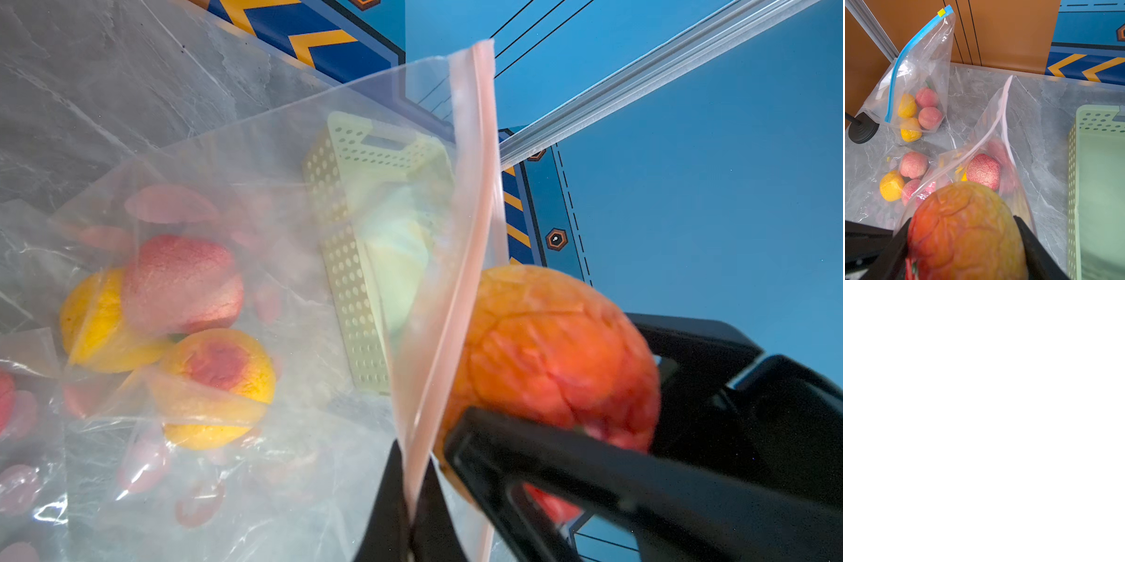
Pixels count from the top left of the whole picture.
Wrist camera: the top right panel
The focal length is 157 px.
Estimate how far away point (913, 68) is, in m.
0.334
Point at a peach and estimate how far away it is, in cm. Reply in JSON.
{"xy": [964, 225], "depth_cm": 6.4}
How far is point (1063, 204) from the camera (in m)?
0.312
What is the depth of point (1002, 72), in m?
0.483
